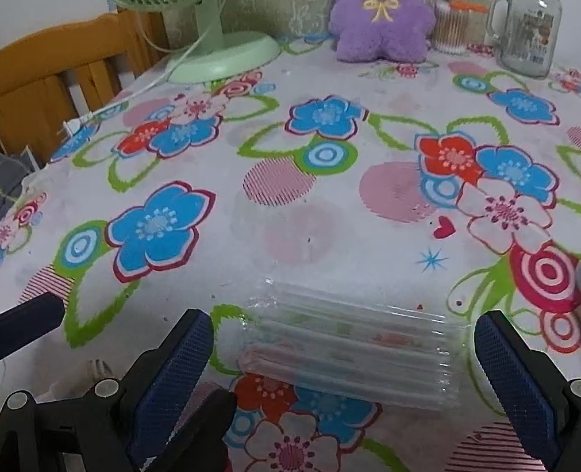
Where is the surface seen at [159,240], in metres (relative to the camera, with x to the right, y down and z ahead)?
(-0.089, 0.003, 0.230)

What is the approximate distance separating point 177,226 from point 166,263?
32 mm

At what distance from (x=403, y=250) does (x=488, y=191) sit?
0.283ft

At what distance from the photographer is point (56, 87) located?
2.038ft

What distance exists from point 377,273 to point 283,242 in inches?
2.36

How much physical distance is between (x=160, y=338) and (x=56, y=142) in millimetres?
819

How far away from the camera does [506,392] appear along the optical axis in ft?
0.253

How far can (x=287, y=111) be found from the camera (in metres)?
0.327

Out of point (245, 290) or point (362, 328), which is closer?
point (362, 328)

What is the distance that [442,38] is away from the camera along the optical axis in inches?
16.11

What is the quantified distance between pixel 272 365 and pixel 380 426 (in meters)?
0.058

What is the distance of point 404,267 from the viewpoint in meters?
0.189

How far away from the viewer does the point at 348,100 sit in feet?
1.086

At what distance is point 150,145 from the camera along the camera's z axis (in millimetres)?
321

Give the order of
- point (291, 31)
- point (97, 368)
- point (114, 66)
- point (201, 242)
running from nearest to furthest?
point (97, 368) → point (201, 242) → point (291, 31) → point (114, 66)

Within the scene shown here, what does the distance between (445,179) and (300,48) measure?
1.138 ft

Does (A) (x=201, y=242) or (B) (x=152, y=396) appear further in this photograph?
(A) (x=201, y=242)

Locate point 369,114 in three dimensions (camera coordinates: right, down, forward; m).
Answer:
(0.071, -0.112, 0.306)

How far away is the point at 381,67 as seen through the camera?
389 millimetres

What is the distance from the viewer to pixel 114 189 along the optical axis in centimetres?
28.0

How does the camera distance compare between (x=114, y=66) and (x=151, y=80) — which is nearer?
(x=151, y=80)

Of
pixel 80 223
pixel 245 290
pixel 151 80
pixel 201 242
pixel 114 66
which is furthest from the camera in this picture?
pixel 114 66

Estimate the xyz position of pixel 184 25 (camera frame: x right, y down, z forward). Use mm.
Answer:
(-205, -370, 537)
